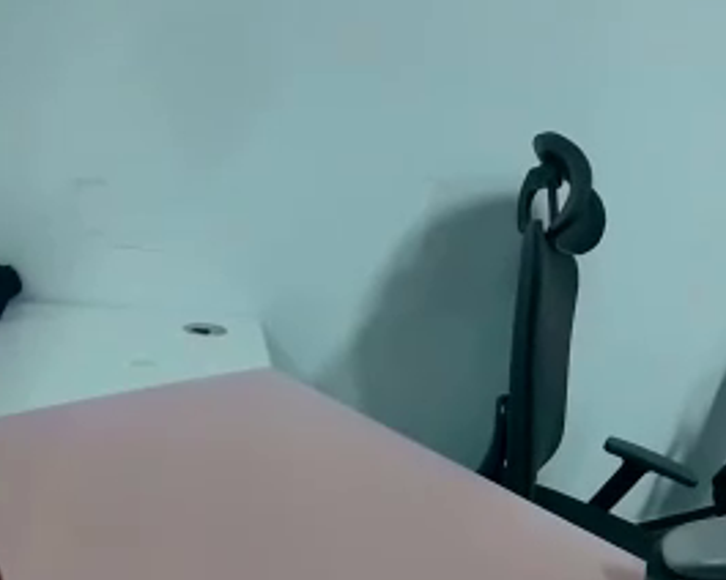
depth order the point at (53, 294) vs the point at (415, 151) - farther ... point at (415, 151)
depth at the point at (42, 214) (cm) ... 61.0
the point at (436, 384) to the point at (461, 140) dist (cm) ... 51.2
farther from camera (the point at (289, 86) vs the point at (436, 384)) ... point at (436, 384)
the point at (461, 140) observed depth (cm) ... 81.3
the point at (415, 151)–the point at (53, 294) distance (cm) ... 68.4
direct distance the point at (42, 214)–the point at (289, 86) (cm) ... 45.2
